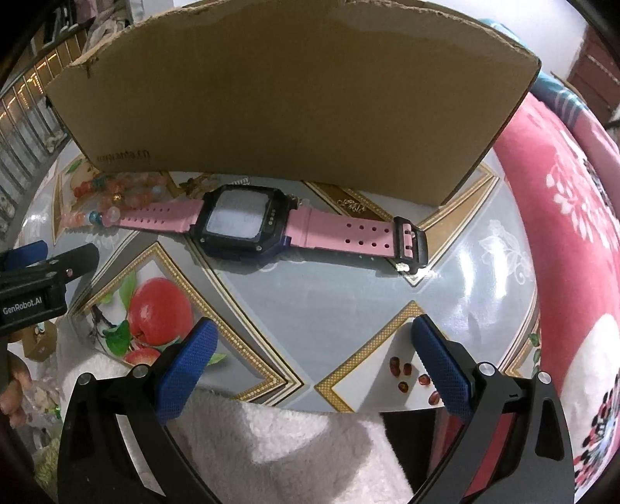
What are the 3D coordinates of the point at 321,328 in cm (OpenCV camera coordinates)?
(0.2, 4.1, 13.1)

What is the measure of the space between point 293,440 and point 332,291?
0.091 m

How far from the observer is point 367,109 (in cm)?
10.0

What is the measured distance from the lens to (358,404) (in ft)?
0.369

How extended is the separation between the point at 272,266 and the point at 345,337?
0.060 meters

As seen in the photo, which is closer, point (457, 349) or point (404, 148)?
point (457, 349)

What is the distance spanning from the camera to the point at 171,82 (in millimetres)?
86

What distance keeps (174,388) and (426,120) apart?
0.523 ft

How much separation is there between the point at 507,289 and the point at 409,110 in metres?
0.152

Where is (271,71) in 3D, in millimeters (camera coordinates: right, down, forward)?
(-21, -85, 85)

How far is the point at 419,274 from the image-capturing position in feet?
0.479

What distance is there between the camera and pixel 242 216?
0.128m

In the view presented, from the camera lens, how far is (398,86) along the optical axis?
8.2cm

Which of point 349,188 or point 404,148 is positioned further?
point 349,188

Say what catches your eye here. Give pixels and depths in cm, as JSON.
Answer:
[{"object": "table", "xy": [329, 295], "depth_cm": 13.9}, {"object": "pink watch", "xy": [248, 223], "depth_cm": 12.7}, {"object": "box", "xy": [295, 97], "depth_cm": 10.0}]

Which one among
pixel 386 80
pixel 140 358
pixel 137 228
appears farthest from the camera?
pixel 137 228

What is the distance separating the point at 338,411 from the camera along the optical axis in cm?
11.0

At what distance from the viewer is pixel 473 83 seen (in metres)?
0.066
